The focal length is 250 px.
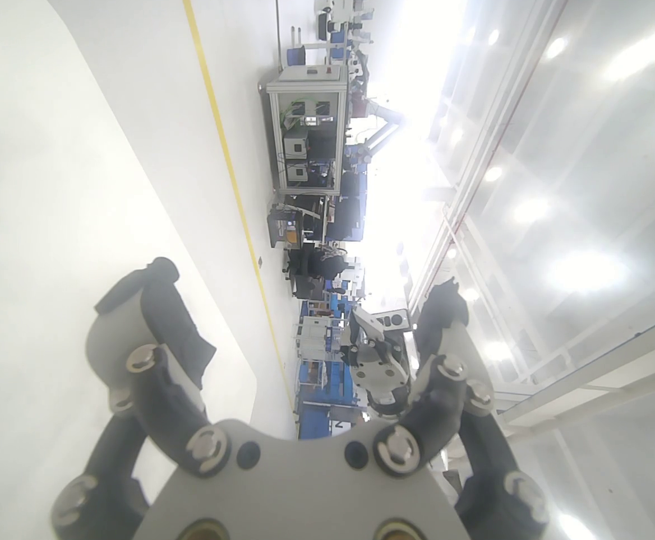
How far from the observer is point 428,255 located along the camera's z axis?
675.6cm

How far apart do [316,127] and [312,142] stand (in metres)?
0.155

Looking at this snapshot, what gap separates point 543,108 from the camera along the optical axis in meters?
4.406

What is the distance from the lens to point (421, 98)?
655.7 centimetres

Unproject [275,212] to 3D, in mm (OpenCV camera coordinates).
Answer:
(-691, -742, 3218)

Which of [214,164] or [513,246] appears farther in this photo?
[513,246]

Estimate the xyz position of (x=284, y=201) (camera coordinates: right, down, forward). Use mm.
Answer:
(-625, -964, 3513)

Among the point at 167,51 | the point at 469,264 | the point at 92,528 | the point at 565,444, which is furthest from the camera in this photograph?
the point at 469,264

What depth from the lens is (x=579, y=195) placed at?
3.631 m

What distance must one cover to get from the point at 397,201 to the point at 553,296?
3566mm

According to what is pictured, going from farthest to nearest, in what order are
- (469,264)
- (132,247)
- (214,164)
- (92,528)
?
(469,264) → (214,164) → (132,247) → (92,528)

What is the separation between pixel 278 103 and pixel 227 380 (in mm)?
2881

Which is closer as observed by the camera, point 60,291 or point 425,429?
point 425,429

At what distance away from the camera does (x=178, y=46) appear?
4.219 feet

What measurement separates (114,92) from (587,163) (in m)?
4.922

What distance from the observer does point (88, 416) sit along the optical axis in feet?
0.853

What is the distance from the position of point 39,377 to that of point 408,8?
817.6 centimetres

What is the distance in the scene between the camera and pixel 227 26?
70.56 inches

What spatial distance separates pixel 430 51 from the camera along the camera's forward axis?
20.074 ft

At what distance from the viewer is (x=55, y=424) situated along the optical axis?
22.6cm

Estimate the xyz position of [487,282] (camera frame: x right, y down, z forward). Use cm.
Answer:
(320.0, 26.8, 535.5)

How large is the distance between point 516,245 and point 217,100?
517.8 centimetres

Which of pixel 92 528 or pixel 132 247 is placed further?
pixel 132 247
